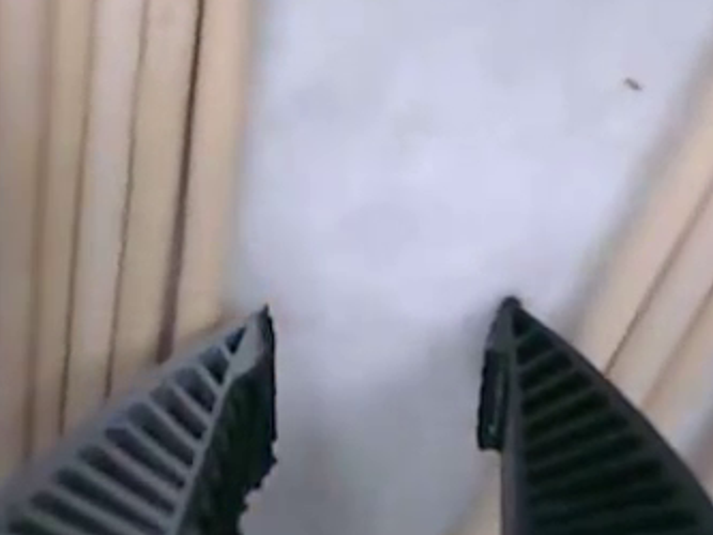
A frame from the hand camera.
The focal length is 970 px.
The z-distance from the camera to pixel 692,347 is 0.128 metres.
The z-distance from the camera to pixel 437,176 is 0.119 metres.
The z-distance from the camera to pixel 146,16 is 0.106 metres.
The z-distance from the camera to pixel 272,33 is 0.111 metres.
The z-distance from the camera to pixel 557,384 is 0.113 metres.
